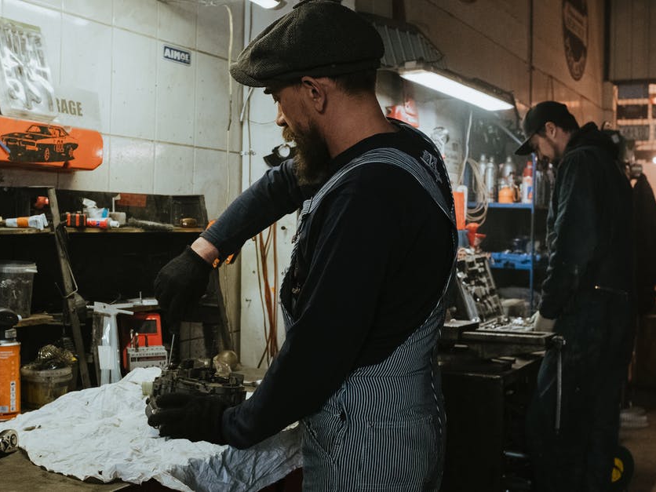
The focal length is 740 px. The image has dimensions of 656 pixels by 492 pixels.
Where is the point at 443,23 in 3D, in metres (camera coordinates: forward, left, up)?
(4.88, -0.76, 1.47)

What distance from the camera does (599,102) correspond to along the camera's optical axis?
863 centimetres

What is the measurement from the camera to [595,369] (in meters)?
3.36

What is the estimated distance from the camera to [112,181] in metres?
3.15

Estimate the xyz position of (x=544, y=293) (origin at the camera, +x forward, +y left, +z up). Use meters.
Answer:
(3.38, -0.99, -0.22)

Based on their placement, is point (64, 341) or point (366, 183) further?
point (64, 341)

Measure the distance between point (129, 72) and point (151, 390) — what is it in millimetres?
1483

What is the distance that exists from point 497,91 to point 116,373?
2905 millimetres

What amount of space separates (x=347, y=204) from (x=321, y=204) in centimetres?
10

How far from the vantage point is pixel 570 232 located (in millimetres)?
3390

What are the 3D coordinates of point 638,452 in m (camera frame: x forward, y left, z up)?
(5.02, -2.12, -1.41)

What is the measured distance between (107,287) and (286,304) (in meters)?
1.80

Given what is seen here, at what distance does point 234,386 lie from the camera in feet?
7.09

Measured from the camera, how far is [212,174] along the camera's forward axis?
3.71 metres

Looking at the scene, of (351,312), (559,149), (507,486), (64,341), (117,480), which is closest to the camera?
(351,312)

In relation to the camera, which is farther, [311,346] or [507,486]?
[507,486]

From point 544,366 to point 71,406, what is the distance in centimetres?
199

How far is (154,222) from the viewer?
3.14m

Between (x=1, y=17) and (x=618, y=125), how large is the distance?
329 inches

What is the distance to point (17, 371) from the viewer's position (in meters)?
2.42

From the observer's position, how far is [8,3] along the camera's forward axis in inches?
107

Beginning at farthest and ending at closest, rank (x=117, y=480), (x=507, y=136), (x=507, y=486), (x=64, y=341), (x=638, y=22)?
(x=638, y=22)
(x=507, y=136)
(x=507, y=486)
(x=64, y=341)
(x=117, y=480)
